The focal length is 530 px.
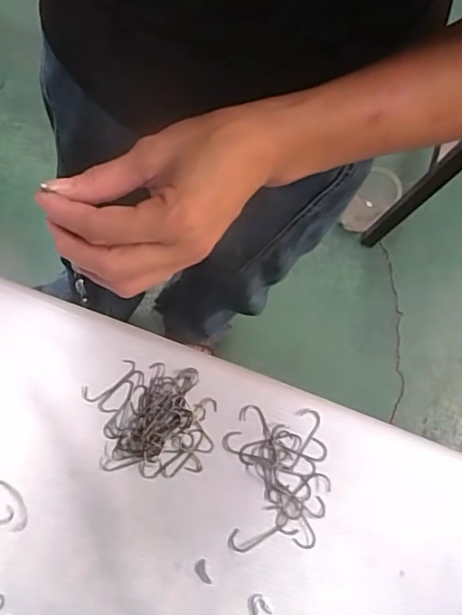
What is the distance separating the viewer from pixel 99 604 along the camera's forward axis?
0.33 metres

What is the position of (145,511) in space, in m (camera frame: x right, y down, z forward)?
(-0.059, 0.136, 0.352)

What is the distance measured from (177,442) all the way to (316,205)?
25.4cm

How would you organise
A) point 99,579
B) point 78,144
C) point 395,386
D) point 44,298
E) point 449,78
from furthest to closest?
point 395,386 > point 78,144 > point 44,298 > point 99,579 > point 449,78

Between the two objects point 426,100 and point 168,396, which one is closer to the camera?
point 426,100

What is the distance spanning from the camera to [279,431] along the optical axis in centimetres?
37.9

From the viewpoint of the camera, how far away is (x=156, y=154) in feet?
0.85

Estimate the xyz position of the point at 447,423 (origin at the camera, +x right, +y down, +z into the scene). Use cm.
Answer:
(46.1, 25.2, 123.1)

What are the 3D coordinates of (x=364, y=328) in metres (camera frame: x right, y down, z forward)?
(0.294, 0.046, 1.251)

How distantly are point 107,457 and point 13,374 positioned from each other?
89mm

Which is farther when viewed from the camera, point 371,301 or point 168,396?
point 371,301

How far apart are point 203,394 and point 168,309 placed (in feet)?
2.62

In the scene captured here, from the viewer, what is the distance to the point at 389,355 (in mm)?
1236

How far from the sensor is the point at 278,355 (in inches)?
50.17

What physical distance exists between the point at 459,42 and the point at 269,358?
1029mm

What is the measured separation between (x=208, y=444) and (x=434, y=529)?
0.16 meters

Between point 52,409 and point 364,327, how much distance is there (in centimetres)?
98.7

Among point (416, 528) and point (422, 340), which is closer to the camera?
point (416, 528)

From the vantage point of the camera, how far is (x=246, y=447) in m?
0.37

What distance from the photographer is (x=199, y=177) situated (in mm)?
253

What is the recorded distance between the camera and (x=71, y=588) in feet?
1.09

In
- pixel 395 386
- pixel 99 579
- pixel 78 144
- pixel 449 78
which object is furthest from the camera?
pixel 395 386

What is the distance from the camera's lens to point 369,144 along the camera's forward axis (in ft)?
0.96
